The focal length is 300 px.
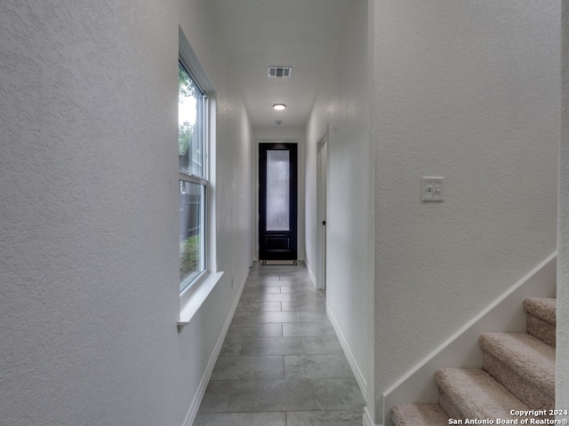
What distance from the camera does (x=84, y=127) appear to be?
28.1 inches

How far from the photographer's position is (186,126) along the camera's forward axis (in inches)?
73.4

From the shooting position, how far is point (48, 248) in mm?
604

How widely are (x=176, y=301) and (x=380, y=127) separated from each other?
1.28m

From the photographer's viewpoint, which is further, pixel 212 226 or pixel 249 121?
pixel 249 121

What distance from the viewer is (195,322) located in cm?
166

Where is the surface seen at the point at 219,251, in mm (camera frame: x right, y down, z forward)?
(-526, 311, 2436)

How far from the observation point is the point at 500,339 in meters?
1.44

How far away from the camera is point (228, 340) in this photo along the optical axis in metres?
2.53

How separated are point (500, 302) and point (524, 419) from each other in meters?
0.52

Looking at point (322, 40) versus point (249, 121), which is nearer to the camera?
point (322, 40)

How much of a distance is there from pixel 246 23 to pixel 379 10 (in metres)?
1.34

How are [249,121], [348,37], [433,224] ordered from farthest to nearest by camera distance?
[249,121]
[348,37]
[433,224]

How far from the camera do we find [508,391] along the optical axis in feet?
4.36

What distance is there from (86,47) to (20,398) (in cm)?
75

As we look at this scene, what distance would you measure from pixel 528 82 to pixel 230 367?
2.45 m

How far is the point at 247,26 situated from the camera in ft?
8.10

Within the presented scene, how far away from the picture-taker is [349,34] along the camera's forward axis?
7.29 feet

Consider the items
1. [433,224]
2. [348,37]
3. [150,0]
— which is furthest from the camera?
[348,37]

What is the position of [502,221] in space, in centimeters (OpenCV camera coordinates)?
(110, 4, 153)

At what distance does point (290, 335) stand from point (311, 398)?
0.85m

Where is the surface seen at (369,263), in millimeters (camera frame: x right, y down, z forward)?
(448, 265, 1595)

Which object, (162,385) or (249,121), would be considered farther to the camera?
(249,121)
